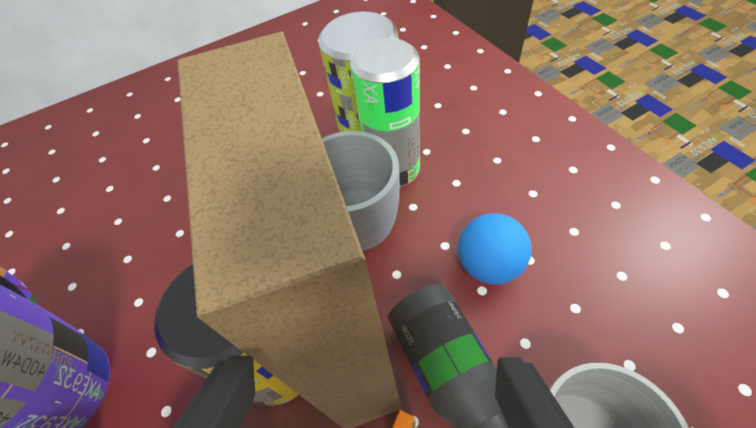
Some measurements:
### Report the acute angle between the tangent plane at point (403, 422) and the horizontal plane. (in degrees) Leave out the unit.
0

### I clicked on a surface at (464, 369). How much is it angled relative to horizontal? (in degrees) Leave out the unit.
3

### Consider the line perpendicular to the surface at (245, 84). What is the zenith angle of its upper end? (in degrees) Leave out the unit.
0

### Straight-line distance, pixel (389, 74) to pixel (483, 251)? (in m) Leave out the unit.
0.147

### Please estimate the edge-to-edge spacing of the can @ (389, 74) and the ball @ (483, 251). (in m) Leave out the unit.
0.083

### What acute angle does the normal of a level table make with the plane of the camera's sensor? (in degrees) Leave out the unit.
56

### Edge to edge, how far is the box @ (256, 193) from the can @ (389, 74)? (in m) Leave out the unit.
0.100

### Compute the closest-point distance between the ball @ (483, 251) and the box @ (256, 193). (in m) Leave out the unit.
0.082

